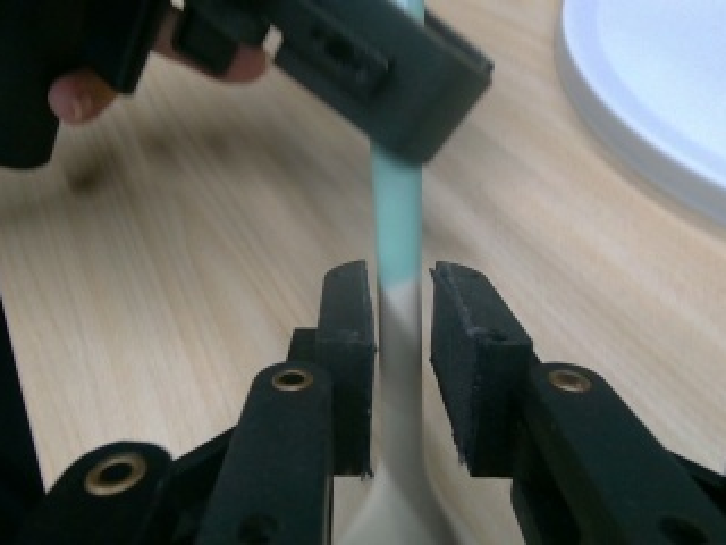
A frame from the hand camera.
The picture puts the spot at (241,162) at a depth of 18 cm.
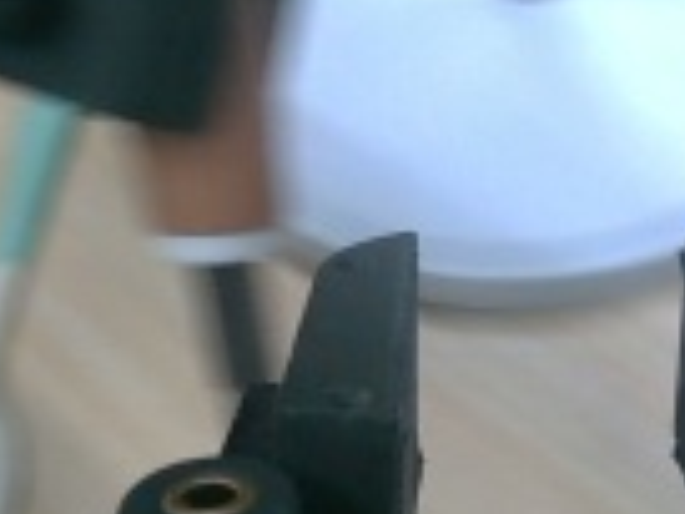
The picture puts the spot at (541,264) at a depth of 26 cm.
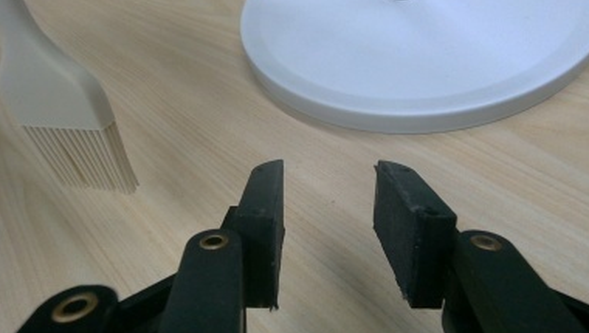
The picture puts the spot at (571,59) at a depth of 15 cm.
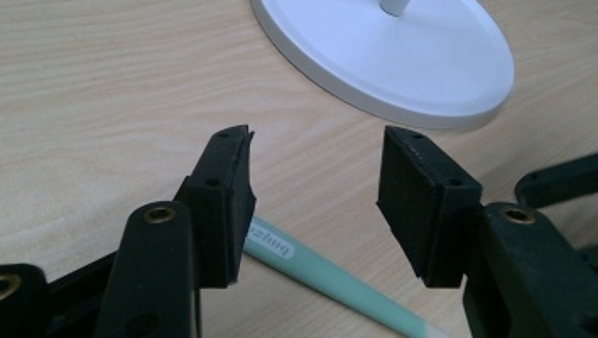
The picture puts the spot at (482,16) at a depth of 31 cm.
